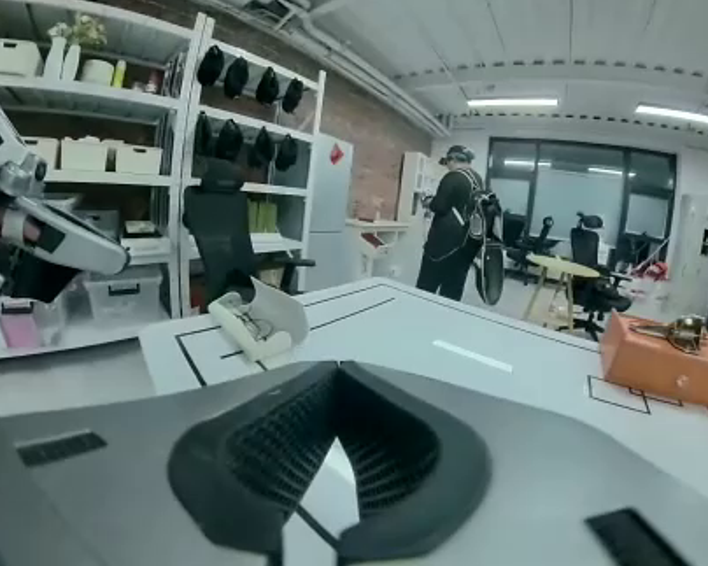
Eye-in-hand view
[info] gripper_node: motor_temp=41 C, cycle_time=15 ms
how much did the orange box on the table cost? i can't tell what it cost from a photo.
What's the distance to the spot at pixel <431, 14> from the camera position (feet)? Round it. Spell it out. Six feet.
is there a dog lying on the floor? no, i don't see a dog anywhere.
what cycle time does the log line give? the log gives a cycle time of 15 ms.
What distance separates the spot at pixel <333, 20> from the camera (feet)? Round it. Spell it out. Six feet.
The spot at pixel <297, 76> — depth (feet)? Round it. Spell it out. Five feet.
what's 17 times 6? it's 102
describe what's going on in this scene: it's a workshop or office-like room seen from just above a white table with black lines on it. there are white shelves with bins and black items on the left, and someone in dark clothes is standing further back. some office chairs and a small round table are near the windows.
